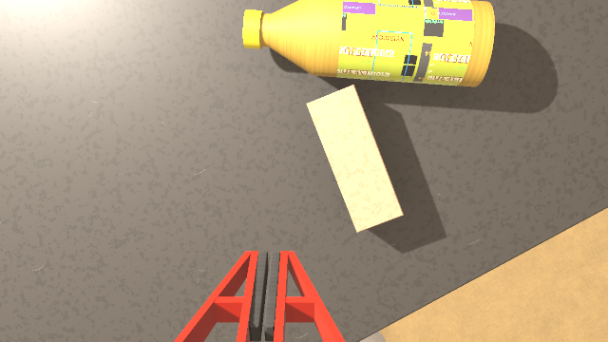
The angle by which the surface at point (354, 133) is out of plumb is 90 degrees.
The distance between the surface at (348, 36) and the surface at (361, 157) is 0.095 m.
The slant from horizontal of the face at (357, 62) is 42 degrees.
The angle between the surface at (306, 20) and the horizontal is 31 degrees.
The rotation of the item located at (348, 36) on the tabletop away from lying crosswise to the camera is 4 degrees.
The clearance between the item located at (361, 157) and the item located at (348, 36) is 0.005 m.
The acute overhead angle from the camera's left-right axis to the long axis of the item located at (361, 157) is 68 degrees.
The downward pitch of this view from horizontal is 82 degrees.
